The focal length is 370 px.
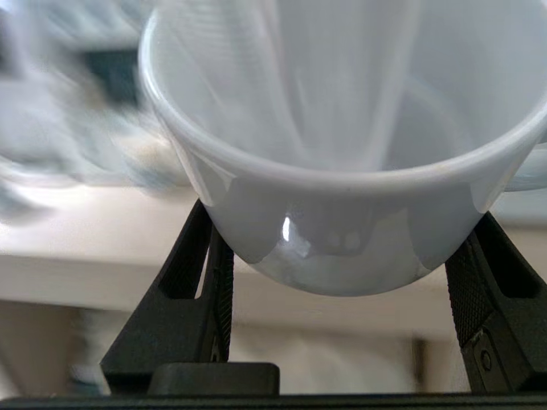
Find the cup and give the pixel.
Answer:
[349, 143]

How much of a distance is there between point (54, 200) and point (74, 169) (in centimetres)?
9.2

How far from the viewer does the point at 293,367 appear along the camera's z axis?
2.333 feet

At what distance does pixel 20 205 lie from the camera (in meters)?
0.70

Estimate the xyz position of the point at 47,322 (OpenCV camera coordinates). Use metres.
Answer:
(-0.493, 0.256, 0.852)

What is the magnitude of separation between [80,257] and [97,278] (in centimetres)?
3.9

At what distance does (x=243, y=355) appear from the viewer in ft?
2.41

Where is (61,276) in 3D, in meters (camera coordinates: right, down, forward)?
(-0.313, 0.106, 0.576)

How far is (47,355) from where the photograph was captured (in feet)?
2.80

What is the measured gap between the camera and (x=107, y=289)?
56.9cm

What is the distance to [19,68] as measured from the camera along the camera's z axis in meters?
0.72

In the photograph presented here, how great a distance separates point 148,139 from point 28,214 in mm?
239

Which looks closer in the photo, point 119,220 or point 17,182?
point 119,220

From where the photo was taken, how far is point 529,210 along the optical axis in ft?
1.62

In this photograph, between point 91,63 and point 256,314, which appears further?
point 91,63

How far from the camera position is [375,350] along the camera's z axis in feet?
2.32

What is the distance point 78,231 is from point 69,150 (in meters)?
0.24
